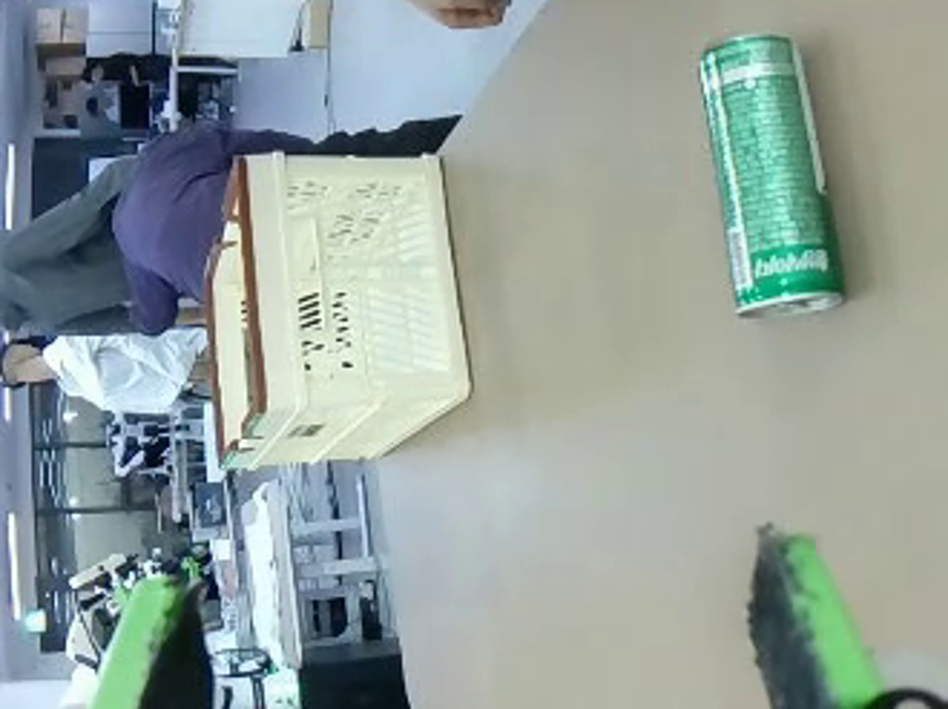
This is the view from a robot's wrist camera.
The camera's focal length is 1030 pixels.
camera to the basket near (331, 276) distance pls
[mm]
957
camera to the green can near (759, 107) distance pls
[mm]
467
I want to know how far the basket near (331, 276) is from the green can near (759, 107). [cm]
56.7
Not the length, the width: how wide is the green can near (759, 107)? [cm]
4.9
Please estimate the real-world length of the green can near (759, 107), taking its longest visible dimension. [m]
0.132
